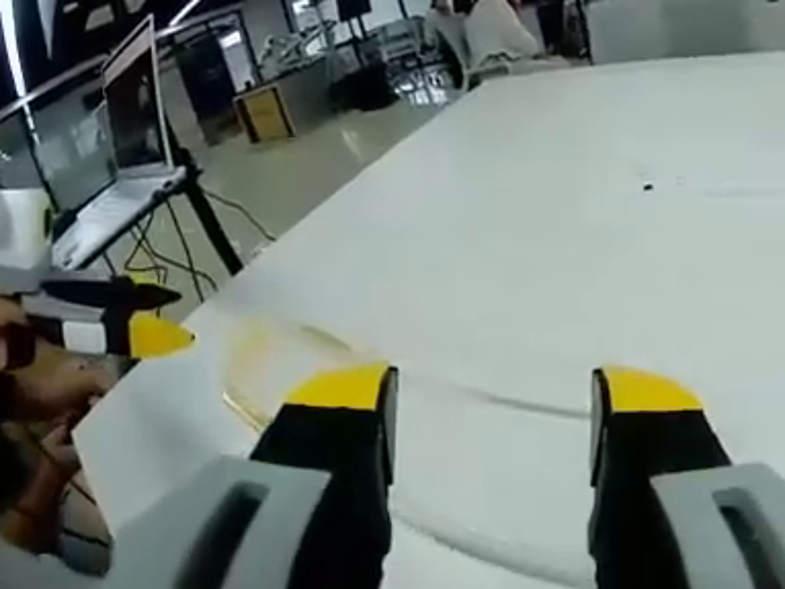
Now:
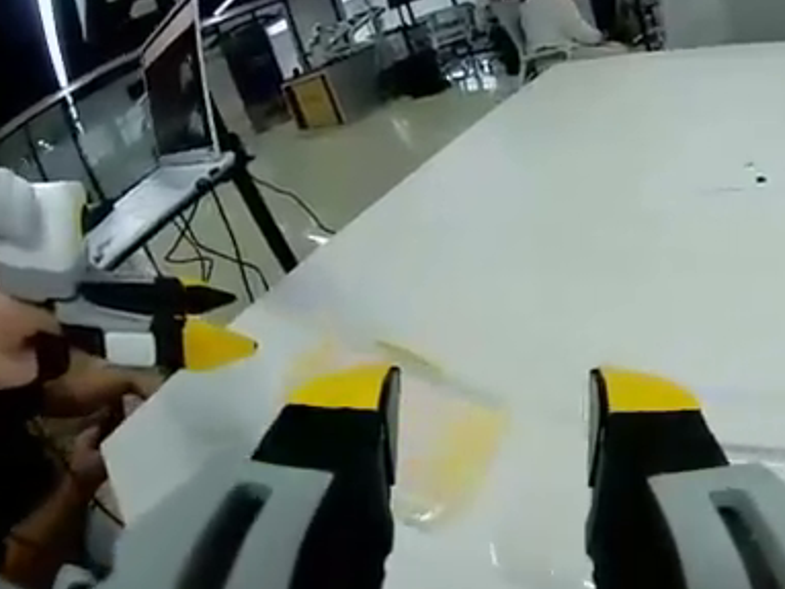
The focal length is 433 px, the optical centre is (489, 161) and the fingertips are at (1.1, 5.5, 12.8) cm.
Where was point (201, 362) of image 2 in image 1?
[146, 350]
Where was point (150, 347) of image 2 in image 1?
[101, 336]
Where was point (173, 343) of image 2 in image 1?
[121, 333]
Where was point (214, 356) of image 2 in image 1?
[157, 345]
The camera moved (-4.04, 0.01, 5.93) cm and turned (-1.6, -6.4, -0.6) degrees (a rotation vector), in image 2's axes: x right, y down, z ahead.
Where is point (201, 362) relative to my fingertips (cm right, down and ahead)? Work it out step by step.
Same point in image 1: (146, 350)
Lens distortion: too large to triangulate
Depth ≈ 19.3 cm
Right of the camera ≈ -16.9 cm
Down from the camera ≈ 11.8 cm
From the fingertips = (right, down, depth) - fingertips = (-16.9, 11.8, 19.3) - (1.1, 5.5, 12.8) = (-18.0, 6.3, 6.5) cm
Is that point where the fingertips would close? no
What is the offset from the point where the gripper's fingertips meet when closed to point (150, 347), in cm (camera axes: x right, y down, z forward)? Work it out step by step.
Same point in image 1: (101, 336)
Lens distortion: too large to triangulate
Depth ≈ 17.2 cm
Right of the camera ≈ -19.2 cm
Down from the camera ≈ 10.6 cm
From the fingertips = (right, down, depth) - fingertips = (-19.2, 10.6, 17.2) - (1.1, 5.5, 12.8) = (-20.3, 5.1, 4.4) cm
Is that point where the fingertips would close? no
